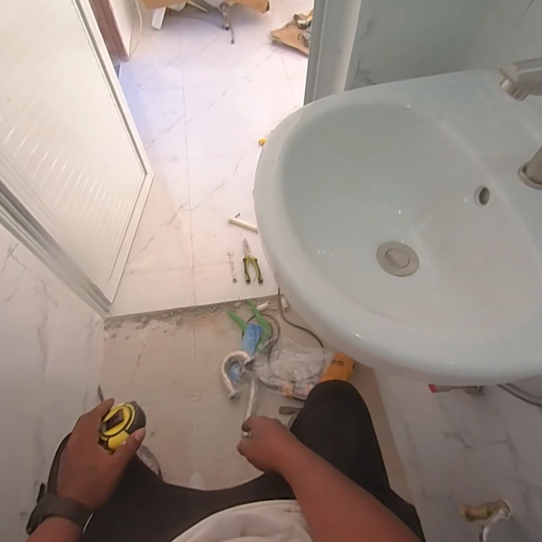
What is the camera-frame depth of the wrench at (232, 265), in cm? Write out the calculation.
Opposite edges: (229, 251), (234, 283)
True size across the line of sight ≈ 12.0 cm
Size in the image = sqrt((234 - 229)^2 + (283 - 251)^2) = 32 px
Focal length ≈ 330 px
Distance = focal length * true size / size in the image = 330 * 12.0 / 32 = 123.8 cm
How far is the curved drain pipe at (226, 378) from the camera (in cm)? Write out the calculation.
Opposite edges: (247, 353), (228, 397)
True size across the line of sight ≈ 14.9 cm
Size in the image = sqrt((247 - 228)^2 + (397 - 353)^2) = 48 px
Distance = focal length * true size / size in the image = 330 * 14.9 / 48 = 102.4 cm
